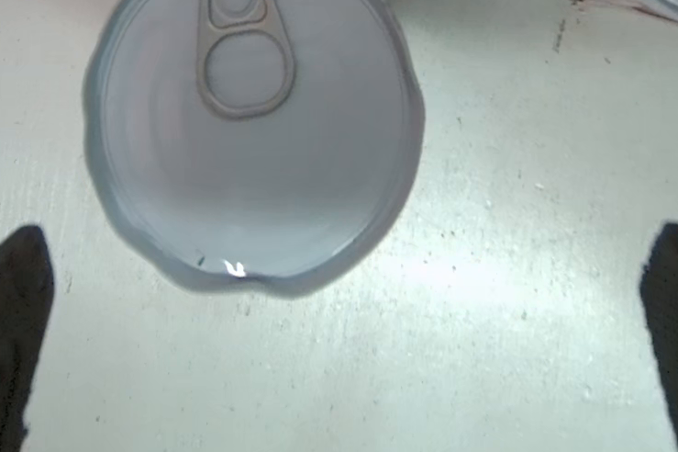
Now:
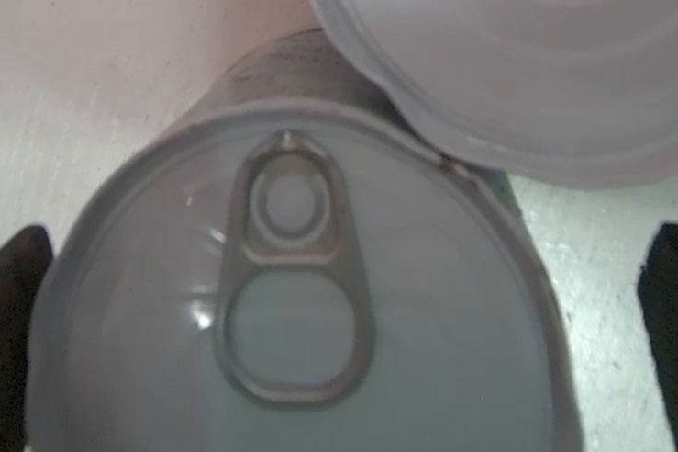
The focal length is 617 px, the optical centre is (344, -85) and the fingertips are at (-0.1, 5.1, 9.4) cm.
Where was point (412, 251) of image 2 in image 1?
[312, 11]
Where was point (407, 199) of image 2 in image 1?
out of view
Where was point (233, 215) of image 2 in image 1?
[201, 7]
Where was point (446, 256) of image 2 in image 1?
[331, 10]
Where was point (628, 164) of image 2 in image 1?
out of view
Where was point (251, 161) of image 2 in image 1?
out of view
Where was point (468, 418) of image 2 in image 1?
[355, 105]
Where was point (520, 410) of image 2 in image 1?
[387, 96]
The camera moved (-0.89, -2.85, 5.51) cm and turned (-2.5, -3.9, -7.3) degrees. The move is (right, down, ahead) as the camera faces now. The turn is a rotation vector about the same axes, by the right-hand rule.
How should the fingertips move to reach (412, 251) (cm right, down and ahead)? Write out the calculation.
Same point in image 1: (312, 11)
Lens distortion: small
Corrected for the turn = (312, 11) rotated by (2.5, 3.9, 7.3) degrees = (344, -19)
Shift in y = -19 - 251 = -270 px
Pixels from centre = -19 - (-85) = 66 px
Depth = (focal length * move down - pixels from centre * move ahead) / shift = (617 * (-2.85) - 66 * 5.51) / (-270) = (-1758.45 - 363.66) / (-270) = -2122.11 / (-270) = 7.9 cm
Right of the camera ≈ 0.9 cm
Down from the camera ≈ 4.0 cm
From the fingertips = (right, down, depth) - fingertips = (0.9, 4.0, 7.9) - (-0.1, 5.1, 9.4) = (1.0, -1.1, -1.5) cm
If I closed now, would that point be between the fingertips? maybe
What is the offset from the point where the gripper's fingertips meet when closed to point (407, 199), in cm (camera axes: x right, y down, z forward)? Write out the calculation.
Same point in image 1: out of view, so can't triangulate
Estimated depth ≈ 8.2 cm
Right of the camera ≈ 0.8 cm
Down from the camera ≈ 3.5 cm
From the fingertips = (right, down, depth) - fingertips = (0.8, 3.5, 8.2) - (-0.1, 5.1, 9.4) = (0.9, -1.6, -1.2) cm
If I closed now, would that point be between the fingertips? no
